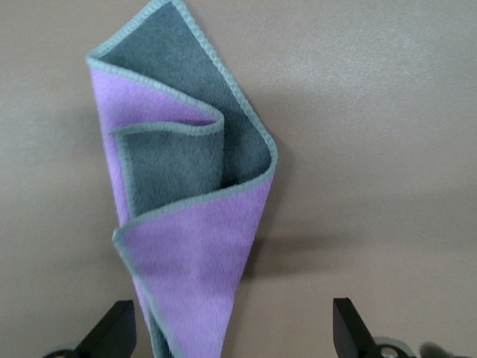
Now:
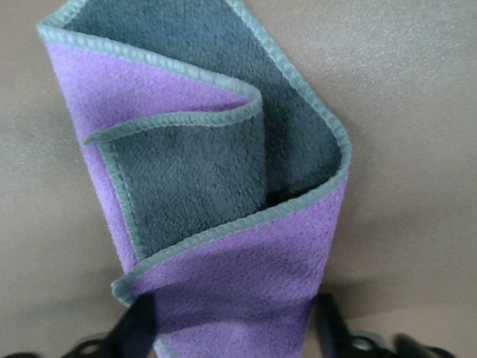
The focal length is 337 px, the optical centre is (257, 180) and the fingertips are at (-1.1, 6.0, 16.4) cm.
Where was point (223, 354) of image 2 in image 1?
[181, 288]
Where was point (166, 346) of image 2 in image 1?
[143, 280]
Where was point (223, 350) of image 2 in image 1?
[182, 285]
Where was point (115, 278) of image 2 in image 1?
[114, 232]
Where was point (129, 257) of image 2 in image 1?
[125, 215]
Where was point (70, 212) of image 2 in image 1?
[87, 180]
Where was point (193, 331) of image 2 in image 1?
[163, 270]
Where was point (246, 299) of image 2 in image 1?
[201, 250]
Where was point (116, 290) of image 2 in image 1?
[114, 237]
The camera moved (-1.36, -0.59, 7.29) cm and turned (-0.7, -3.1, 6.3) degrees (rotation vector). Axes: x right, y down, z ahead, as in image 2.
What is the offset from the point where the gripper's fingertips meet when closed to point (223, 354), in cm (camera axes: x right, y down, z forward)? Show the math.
Same point in image 1: (181, 288)
Lens distortion: small
With the camera's turn undone = (181, 288) rotated by (0.7, 3.1, -6.3) degrees = (212, 289)
Parallax in y = 289 − 354 = -65 px
Pixels from centre = 289 − 180 = 109 px
Depth = (focal length × move down − pixels from centre × move ahead) ÷ parallax = (337 × (-0.59) − 109 × 7.29) ÷ (-65) = (-198.83 − 794.61) ÷ (-65) = -993.44 ÷ (-65) = 15.3 cm
Right of the camera = (x − centre x) × depth ÷ focal length = (223 − 257) × 15.3 ÷ 337 = -1.5 cm
Down from the camera = (y − centre y) × depth ÷ focal length = (354 − 180) × 15.3 ÷ 337 = 7.9 cm
From the fingertips = (right, down, depth) − fingertips = (-1.5, 7.9, 15.3) − (-1.1, 6.0, 16.4) = (-0.4, 1.9, -1.1) cm
Would closing now pinch that exact spot? no
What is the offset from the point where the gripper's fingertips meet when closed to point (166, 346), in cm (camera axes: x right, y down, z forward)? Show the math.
Same point in image 1: (143, 280)
Lens distortion: small
With the camera's turn undone = (143, 280) rotated by (0.7, 3.1, -6.3) degrees = (174, 285)
Parallax in y = 285 − 346 = -61 px
Pixels from centre = 285 − 180 = 105 px
Depth = (focal length × move down − pixels from centre × move ahead) ÷ parallax = (337 × (-0.59) − 105 × 7.29) ÷ (-61) = (-198.83 − 765.45) ÷ (-61) = -964.28 ÷ (-61) = 15.8 cm
Right of the camera = (x − centre x) × depth ÷ focal length = (166 − 257) × 15.8 ÷ 337 = -4.3 cm
Down from the camera = (y − centre y) × depth ÷ focal length = (346 − 180) × 15.8 ÷ 337 = 7.8 cm
From the fingertips = (right, down, depth) − fingertips = (-4.3, 7.8, 15.8) − (-1.1, 6.0, 16.4) = (-3.2, 1.8, -0.6) cm
Would closing now pinch that exact spot? maybe
